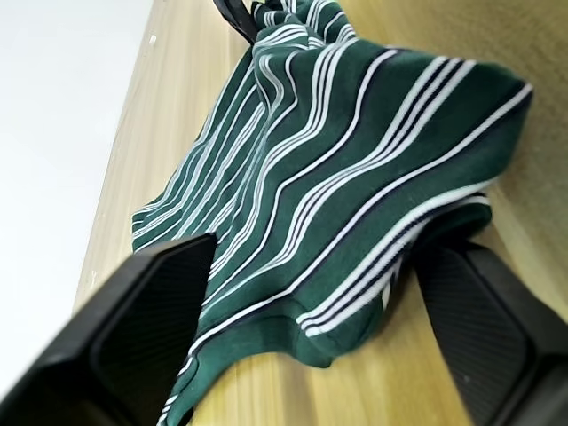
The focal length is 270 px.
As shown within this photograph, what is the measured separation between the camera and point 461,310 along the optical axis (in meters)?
0.065

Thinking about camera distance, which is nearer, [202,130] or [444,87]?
[444,87]

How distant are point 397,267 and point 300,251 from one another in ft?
0.147

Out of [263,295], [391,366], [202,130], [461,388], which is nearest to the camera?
[461,388]

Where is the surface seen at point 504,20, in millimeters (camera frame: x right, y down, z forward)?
(77, -74, 95)

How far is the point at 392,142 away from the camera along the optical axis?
9.7cm

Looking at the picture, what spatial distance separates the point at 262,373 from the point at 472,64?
14.9 cm

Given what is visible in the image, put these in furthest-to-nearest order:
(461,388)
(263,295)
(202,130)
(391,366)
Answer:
1. (202,130)
2. (263,295)
3. (391,366)
4. (461,388)

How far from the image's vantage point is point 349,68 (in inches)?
4.18

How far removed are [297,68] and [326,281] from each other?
0.104 metres

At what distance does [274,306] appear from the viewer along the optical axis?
0.124 metres

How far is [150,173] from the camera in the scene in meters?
0.373

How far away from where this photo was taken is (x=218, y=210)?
208mm

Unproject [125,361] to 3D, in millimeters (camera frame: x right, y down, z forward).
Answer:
(-34, 28, 56)

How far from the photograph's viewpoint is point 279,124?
0.475 ft

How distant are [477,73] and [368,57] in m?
0.038

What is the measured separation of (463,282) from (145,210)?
318mm

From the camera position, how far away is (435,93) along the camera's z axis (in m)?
0.085

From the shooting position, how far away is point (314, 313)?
97mm

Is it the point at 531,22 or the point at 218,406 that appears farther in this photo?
the point at 218,406

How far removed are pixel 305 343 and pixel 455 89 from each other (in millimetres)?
103

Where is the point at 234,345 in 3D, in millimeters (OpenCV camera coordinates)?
(-29, 62, 140)

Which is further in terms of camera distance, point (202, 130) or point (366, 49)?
point (202, 130)
